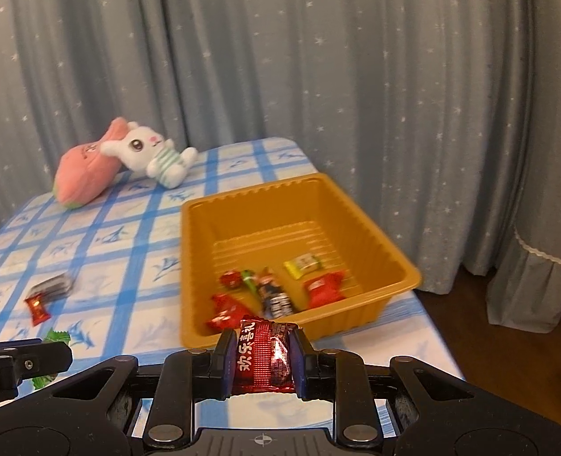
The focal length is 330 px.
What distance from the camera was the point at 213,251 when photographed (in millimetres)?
457

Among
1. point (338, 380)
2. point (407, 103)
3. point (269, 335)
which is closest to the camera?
point (338, 380)

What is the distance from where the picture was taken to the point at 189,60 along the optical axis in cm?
77.1

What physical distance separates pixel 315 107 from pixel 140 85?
47.7 centimetres

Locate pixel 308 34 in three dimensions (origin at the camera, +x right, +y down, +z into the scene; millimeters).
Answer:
(80, -524, 792)

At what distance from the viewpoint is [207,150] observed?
0.900m

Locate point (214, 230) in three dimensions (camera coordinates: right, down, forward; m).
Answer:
(-0.093, 0.004, 0.470)

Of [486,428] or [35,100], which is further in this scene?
[35,100]

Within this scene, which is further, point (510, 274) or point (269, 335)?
point (510, 274)

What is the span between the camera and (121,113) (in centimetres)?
77.0

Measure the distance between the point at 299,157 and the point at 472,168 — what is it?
67.5 cm

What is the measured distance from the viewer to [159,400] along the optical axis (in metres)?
0.064

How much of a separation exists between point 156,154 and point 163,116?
0.255 metres

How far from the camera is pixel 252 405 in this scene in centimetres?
25.5

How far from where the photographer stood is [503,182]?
1086 millimetres

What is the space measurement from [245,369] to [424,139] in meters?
1.099

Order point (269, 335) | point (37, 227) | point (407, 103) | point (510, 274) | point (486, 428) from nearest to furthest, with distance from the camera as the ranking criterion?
point (486, 428), point (269, 335), point (37, 227), point (407, 103), point (510, 274)

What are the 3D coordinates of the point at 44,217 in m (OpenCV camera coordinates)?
(-0.558, -0.037, 0.653)

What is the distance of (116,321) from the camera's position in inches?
14.06

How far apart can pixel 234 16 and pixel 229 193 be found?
1.951 ft

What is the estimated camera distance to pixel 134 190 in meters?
0.692

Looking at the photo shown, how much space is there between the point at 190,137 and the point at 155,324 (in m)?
0.657

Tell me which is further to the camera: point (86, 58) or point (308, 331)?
point (86, 58)
